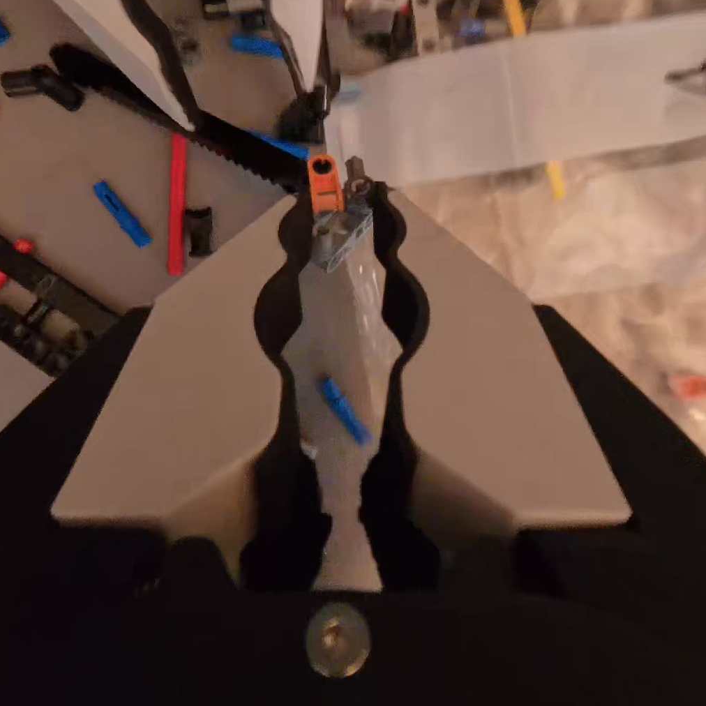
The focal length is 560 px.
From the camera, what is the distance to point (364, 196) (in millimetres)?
140

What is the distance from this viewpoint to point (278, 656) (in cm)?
5.4

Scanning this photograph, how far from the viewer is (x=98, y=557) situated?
64mm

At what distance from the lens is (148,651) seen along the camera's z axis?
54 mm

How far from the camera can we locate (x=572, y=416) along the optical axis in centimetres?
7.9

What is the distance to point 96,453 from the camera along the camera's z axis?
0.238ft

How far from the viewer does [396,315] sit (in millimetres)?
108

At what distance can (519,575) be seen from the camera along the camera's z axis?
69mm

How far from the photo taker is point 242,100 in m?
0.18
